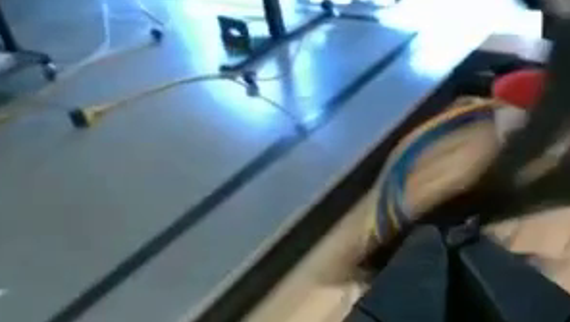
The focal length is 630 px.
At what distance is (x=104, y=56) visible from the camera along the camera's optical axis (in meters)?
3.491

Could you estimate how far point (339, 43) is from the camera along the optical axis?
10.235 feet

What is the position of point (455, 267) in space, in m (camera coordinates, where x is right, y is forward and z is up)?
(0.024, 0.086, -0.015)

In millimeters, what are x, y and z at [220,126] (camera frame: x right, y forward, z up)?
(-251, 2604, 142)

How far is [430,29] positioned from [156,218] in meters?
1.711

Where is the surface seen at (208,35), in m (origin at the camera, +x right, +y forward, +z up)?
(-0.398, 3.476, 0.682)

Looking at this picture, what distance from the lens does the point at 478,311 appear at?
7.7cm

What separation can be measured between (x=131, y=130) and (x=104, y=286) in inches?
38.12

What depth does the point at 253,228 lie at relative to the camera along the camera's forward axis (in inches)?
77.65

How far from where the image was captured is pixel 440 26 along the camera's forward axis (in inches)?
121.71

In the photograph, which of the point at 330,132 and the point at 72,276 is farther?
the point at 330,132

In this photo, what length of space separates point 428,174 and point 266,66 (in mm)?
2507

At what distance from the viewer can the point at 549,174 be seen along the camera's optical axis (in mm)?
208

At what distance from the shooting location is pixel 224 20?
335.6 cm

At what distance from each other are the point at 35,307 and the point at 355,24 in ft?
6.936

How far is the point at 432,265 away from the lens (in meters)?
0.085

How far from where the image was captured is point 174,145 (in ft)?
8.299

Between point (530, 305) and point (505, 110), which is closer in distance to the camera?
point (530, 305)

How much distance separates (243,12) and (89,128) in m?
1.222

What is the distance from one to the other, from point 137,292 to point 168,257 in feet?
0.478

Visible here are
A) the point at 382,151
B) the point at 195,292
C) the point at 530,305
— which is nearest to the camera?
the point at 530,305

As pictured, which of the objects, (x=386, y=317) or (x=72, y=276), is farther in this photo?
(x=72, y=276)

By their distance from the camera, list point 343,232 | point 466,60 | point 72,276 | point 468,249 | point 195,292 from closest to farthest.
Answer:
point 468,249, point 343,232, point 466,60, point 195,292, point 72,276
